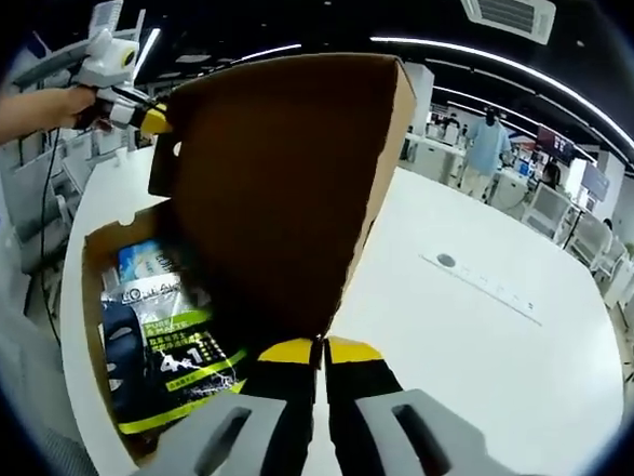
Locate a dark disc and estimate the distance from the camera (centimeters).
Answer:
(446, 261), 37.8 centimeters

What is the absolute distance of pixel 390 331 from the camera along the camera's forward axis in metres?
0.25

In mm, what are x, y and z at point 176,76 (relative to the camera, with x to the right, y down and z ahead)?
(-3948, -4507, 4233)

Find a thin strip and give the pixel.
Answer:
[486, 293]

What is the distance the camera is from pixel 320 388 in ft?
0.60

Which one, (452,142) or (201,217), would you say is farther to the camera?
(452,142)

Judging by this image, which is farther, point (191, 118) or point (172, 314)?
point (191, 118)

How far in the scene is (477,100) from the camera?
4.12 m

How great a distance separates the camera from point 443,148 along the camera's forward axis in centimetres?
243.3

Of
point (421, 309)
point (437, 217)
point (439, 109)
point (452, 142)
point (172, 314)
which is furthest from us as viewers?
point (439, 109)

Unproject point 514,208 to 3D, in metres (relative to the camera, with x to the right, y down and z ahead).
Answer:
(2.337, -0.351, 1.921)

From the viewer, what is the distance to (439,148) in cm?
246.3

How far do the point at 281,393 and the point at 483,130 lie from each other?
2.73m

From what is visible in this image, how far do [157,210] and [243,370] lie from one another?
26.0cm

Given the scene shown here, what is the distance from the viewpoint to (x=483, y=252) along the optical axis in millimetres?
416

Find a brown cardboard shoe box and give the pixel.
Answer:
(89, 265)

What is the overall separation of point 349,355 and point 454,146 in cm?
536.8

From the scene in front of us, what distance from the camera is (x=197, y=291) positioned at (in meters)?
0.20

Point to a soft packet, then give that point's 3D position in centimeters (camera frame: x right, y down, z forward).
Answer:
[162,349], at (-11.8, 8.5, 12.8)

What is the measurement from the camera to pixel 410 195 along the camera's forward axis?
64.9 centimetres

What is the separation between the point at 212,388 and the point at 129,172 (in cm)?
98.1
